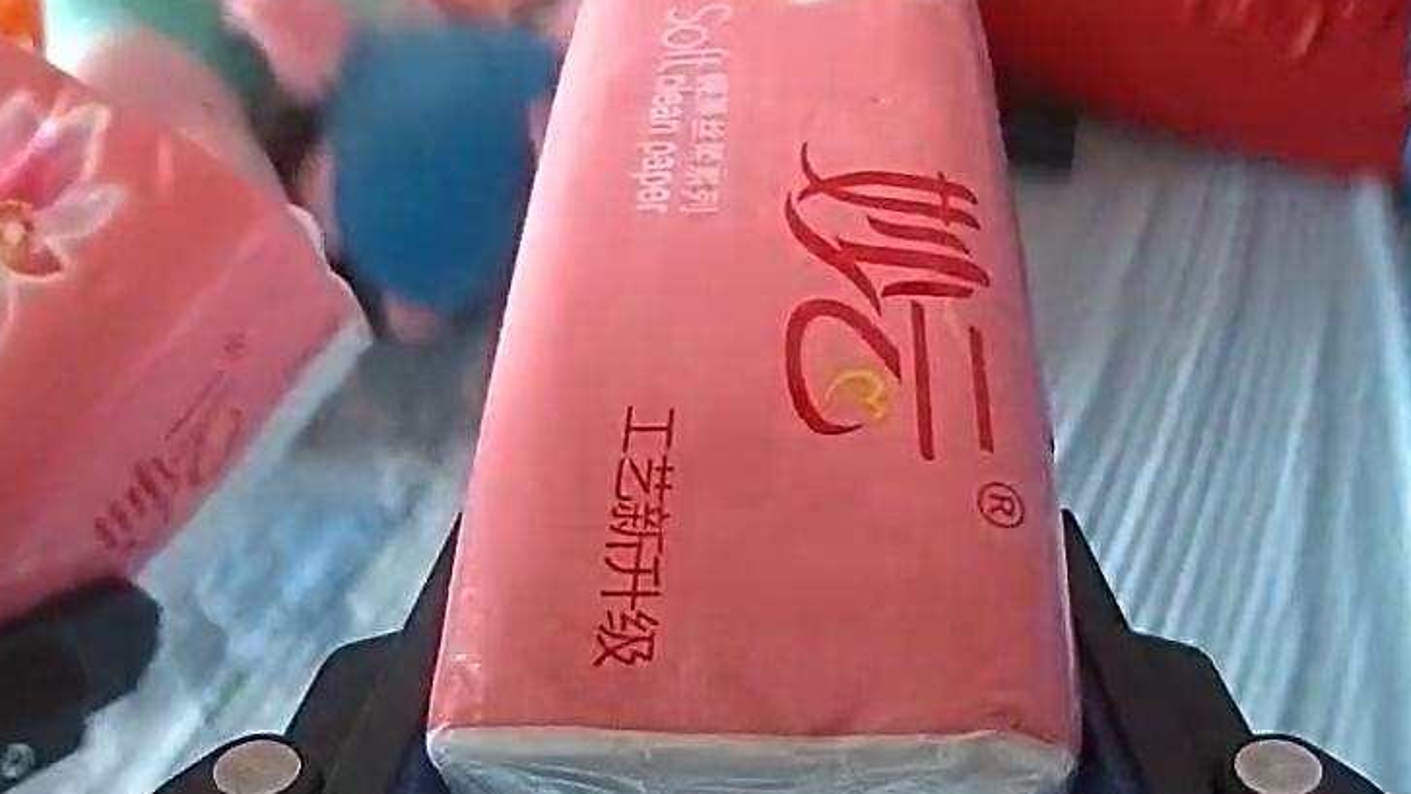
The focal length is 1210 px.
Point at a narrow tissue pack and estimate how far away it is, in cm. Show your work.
Pixel: (775, 296)
Edge pixels: (477, 441), (1042, 399)
Apparent size = sqrt((1042 - 477)^2 + (441 - 399)^2) = 567 px
Real size: about 4.5 cm
Distance = focal length * real size / apparent size = 1210 * 4.5 / 567 = 9.6 cm
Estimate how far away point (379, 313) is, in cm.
44.1
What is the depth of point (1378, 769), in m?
0.31
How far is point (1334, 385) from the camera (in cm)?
44.4
